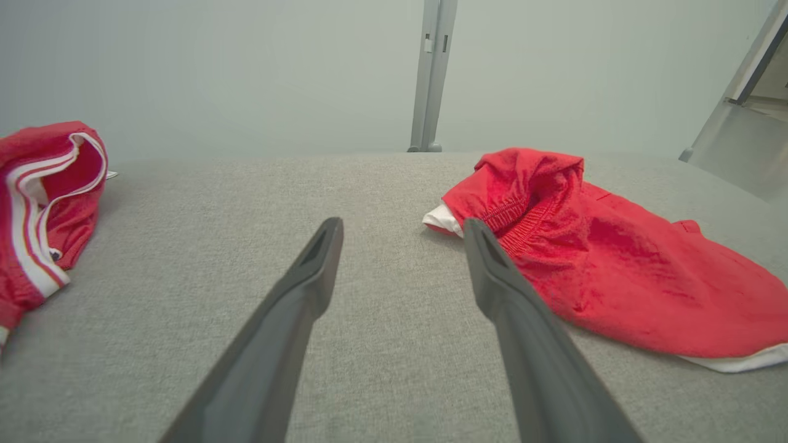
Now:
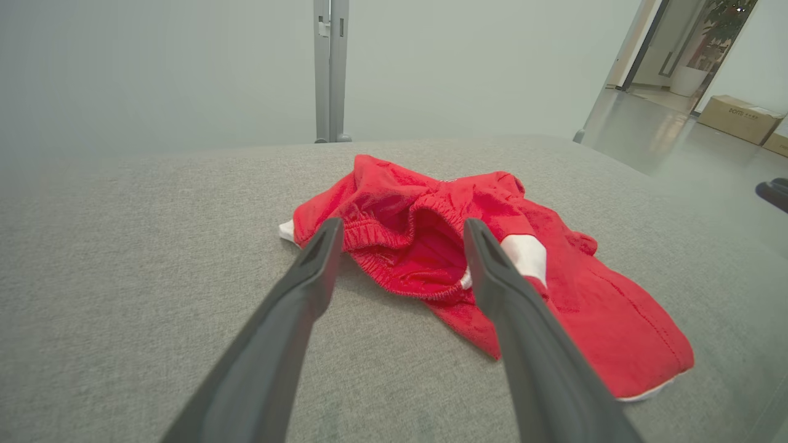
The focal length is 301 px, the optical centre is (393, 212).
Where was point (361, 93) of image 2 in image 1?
[455, 105]
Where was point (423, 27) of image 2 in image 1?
[523, 41]
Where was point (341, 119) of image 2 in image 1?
[434, 129]
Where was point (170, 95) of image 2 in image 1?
[293, 104]
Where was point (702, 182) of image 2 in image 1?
out of view
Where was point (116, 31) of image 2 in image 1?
[258, 49]
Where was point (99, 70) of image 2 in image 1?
[242, 82]
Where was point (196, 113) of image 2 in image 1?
[311, 120]
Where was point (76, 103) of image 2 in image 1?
[221, 108]
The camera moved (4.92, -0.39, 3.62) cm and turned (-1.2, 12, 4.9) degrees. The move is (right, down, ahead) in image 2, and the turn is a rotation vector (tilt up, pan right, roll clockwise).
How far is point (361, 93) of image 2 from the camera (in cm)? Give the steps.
In image 1: (455, 105)
Lens distortion: small
Corrected for the turn = (455, 105) rotated by (1.2, -12, -4.9) degrees = (382, 98)
Parallax in x = 382 - 361 = 21 px
Pixels from centre = 382 - 393 = -11 px
Depth = (focal length * move right - pixels from centre * move ahead) / parallax = (301 * 4.92 - (-11) * 3.62) / 21 = (1480.92 - (-39.82)) / 21 = 1520.74 / 21 = 72.4 cm
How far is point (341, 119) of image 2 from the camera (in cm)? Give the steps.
In image 1: (434, 129)
Lens distortion: small
Corrected for the turn = (434, 129) rotated by (1.2, -12, -4.9) degrees = (363, 122)
Parallax in x = 363 - 341 = 22 px
Pixels from centre = 363 - 393 = -30 px
Depth = (focal length * move right - pixels from centre * move ahead) / parallax = (301 * 4.92 - (-30) * 3.62) / 22 = (1480.92 - (-108.6)) / 22 = 1589.52 / 22 = 72.3 cm
